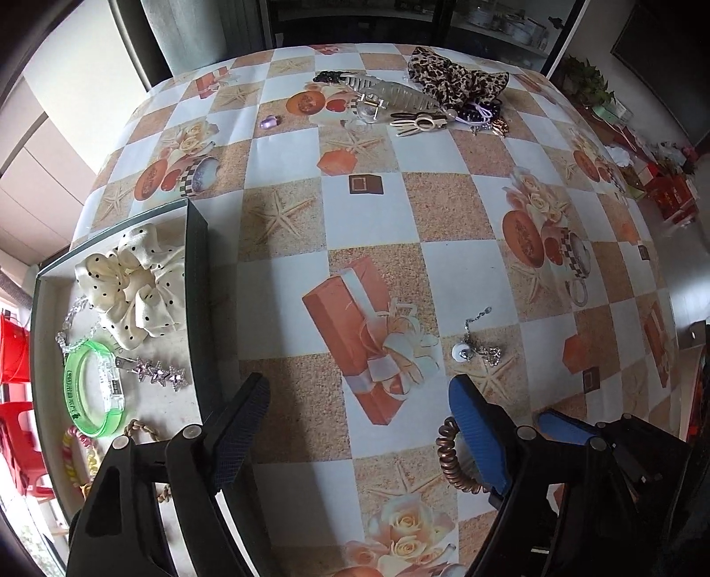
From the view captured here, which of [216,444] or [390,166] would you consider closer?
[216,444]

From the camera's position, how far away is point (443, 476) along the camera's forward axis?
0.144 m

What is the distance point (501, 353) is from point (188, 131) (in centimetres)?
36.2

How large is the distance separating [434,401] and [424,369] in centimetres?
2.1

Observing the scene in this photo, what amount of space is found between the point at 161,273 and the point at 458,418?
18.6 centimetres

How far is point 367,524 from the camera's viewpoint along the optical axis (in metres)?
0.133

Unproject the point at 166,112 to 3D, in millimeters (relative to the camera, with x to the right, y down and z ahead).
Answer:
(-252, -252, 226)

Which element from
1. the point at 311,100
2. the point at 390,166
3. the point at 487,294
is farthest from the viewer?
the point at 311,100

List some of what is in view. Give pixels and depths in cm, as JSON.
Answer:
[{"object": "dotted scrunchie", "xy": [132, 288], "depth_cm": 14.1}, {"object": "box", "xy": [197, 285], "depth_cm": 14.7}]

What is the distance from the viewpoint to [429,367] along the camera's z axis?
0.533ft

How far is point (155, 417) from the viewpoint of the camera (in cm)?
13.6

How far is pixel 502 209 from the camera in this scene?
0.199m

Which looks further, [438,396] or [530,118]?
[530,118]

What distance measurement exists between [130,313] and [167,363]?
42 mm

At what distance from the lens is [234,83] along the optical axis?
24.2cm

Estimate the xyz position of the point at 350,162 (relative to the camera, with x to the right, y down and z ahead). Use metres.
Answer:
(-0.007, -0.115, 0.202)

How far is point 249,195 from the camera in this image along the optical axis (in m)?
0.191

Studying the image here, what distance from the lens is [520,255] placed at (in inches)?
7.39
